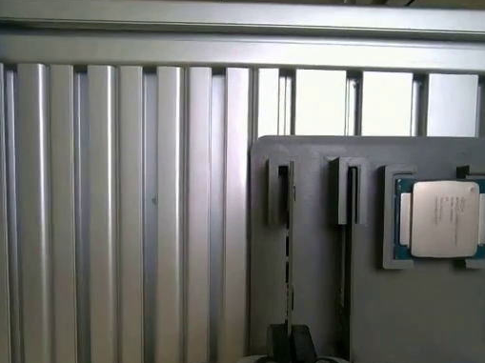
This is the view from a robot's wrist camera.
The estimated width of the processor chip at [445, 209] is 3.8cm.
